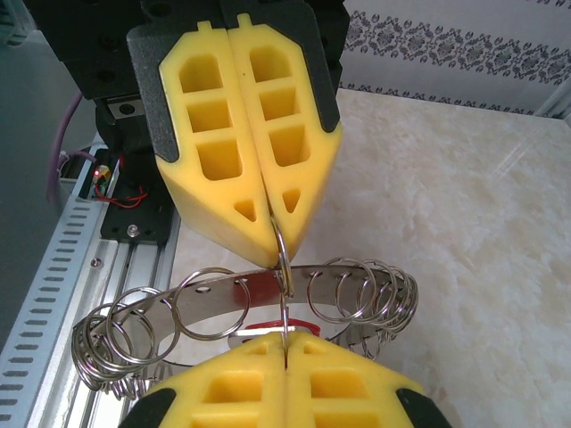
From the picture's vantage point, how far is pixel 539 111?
2.502 feet

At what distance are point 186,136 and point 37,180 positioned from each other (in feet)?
1.350

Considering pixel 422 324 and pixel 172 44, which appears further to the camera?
pixel 422 324

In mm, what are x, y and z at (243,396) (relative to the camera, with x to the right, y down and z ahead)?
(-9, 38, 74)

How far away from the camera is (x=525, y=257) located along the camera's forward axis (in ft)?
1.540

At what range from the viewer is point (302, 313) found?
35.7cm

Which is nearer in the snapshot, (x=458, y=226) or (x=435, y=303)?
(x=435, y=303)

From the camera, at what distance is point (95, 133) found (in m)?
0.464

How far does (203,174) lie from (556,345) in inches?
18.81

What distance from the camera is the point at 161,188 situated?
0.409m

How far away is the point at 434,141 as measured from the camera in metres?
0.585

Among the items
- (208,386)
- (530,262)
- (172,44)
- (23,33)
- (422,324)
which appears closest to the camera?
(208,386)

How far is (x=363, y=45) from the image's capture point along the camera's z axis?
63.8cm

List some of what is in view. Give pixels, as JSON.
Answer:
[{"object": "keyring", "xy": [223, 291]}]

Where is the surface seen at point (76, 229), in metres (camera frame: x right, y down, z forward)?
(-0.228, 0.013, 0.379)

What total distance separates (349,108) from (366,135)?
6.7 centimetres

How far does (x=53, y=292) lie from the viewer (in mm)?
337

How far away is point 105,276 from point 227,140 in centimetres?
32.2
